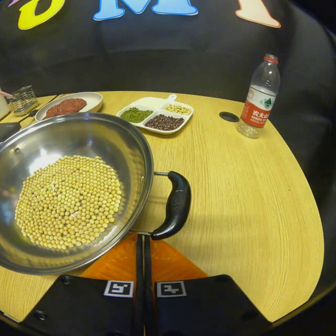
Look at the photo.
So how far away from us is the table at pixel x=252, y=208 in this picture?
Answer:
21.7 centimeters
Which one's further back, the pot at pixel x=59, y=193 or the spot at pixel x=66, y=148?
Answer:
the spot at pixel x=66, y=148
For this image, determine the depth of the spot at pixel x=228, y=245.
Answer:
17.7 centimeters
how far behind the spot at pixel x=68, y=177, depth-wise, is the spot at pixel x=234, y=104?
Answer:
28.0 centimeters
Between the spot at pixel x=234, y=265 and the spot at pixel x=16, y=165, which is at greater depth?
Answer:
the spot at pixel x=16, y=165
